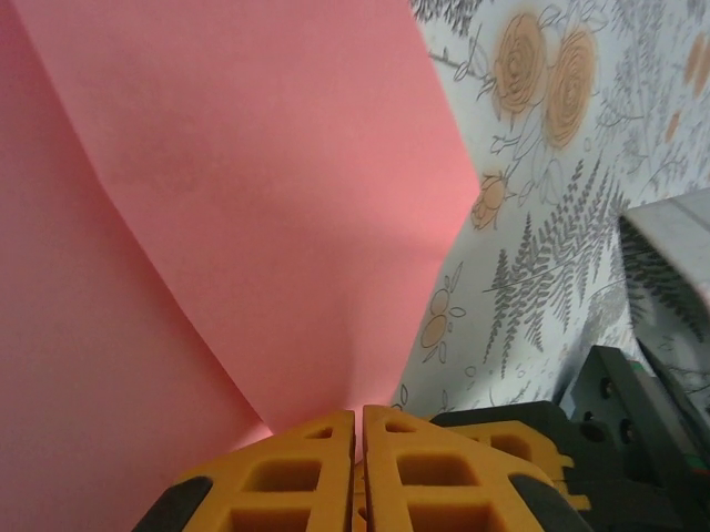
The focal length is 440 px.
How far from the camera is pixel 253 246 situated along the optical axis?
0.079 metres

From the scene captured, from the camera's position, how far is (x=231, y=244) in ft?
0.250

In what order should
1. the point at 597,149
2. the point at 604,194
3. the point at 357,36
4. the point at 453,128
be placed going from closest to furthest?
1. the point at 357,36
2. the point at 453,128
3. the point at 597,149
4. the point at 604,194

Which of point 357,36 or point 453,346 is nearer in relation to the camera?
point 357,36

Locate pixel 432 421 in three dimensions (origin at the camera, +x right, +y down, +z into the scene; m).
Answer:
(0.025, 0.047, 0.131)

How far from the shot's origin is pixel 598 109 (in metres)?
0.177

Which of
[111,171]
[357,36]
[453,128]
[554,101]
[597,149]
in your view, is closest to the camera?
[111,171]

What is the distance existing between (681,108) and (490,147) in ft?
0.762

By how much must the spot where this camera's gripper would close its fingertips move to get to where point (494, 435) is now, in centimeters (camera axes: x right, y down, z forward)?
(3.8, 1.2, 2.8)

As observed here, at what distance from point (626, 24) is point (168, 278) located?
197mm

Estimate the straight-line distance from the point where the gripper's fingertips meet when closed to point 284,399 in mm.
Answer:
18

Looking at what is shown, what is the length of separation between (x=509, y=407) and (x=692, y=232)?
7.0 cm

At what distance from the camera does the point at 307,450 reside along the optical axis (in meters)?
0.072

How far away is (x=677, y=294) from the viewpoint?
3.21 inches

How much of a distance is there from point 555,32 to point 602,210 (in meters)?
0.122

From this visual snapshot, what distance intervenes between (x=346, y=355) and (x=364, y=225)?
0.032 meters

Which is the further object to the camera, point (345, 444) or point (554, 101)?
point (554, 101)

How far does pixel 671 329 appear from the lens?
91 mm

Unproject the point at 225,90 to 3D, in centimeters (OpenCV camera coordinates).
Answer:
(-1.9, -2.7, 6.7)

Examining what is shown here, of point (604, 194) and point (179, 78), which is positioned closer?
point (179, 78)

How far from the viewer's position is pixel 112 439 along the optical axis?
73mm

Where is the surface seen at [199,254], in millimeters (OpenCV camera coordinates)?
(-25, -2, 73)

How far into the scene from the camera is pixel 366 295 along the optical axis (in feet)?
0.347

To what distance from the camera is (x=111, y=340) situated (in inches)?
2.66

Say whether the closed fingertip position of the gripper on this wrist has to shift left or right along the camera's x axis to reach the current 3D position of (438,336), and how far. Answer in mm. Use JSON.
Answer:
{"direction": "right", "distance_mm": 27}

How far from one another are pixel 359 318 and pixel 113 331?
0.055 meters

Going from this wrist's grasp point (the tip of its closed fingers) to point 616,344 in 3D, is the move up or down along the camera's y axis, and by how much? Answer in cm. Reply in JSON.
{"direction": "down", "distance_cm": 3.1}
